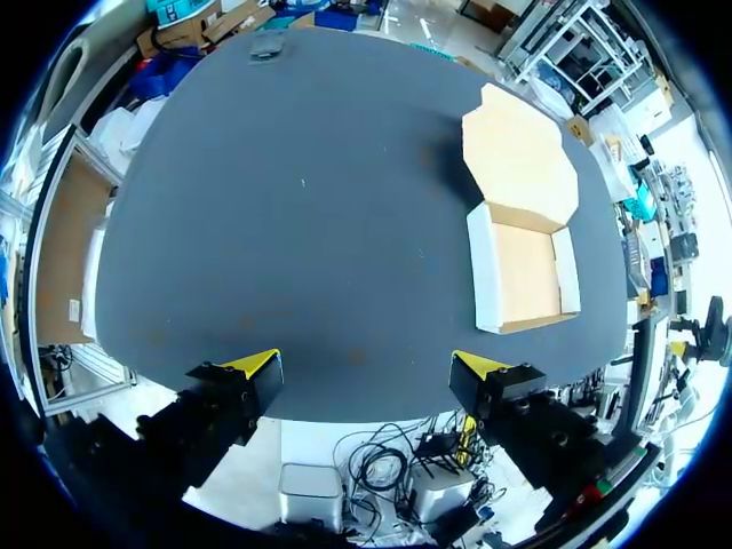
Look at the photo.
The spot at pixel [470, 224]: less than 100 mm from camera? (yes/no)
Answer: no
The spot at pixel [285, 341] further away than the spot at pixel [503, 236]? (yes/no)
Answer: no
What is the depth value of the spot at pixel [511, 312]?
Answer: The camera is 273 mm from the spot at pixel [511, 312].
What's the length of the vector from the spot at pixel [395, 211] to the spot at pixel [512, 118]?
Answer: 222 mm or so.
